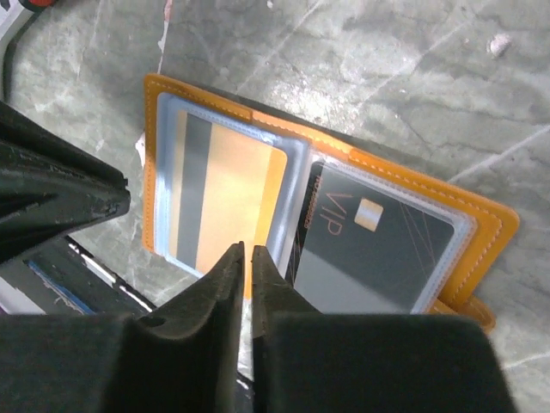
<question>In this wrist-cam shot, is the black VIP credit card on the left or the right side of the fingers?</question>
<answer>Right.</answer>
